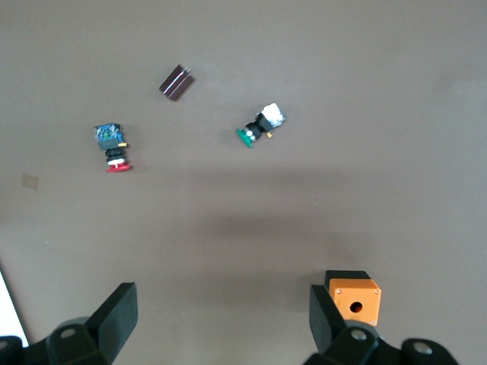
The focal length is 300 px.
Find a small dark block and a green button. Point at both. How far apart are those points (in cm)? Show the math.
Small dark block: pixel (175, 82), depth ≈ 46.3 cm
Green button: pixel (260, 128), depth ≈ 47.6 cm
Difference in the image plane ≈ 15.2 cm
Depth difference = 47.6 - 46.3 = 1.3 cm
Distance = √(difference in the image plane² + depth difference²) = √(15.2² + 1.3²) = 15.3 cm
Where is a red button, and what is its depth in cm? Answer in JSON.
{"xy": [112, 148], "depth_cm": 48.8}
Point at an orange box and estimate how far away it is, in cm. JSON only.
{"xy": [354, 296], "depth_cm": 49.8}
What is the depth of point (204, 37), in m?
0.47
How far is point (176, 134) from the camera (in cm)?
50.0
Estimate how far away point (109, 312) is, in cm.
12.0
